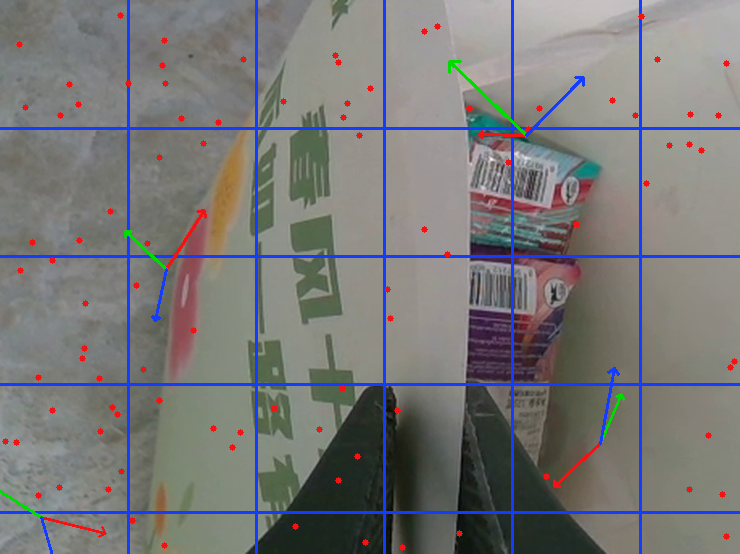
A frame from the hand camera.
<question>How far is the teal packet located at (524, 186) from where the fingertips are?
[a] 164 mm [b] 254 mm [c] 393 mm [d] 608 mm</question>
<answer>[a] 164 mm</answer>
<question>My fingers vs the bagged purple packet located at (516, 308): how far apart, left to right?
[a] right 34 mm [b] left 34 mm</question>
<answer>[a] right 34 mm</answer>
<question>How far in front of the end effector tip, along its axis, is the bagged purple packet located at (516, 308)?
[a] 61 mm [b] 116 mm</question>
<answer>[b] 116 mm</answer>
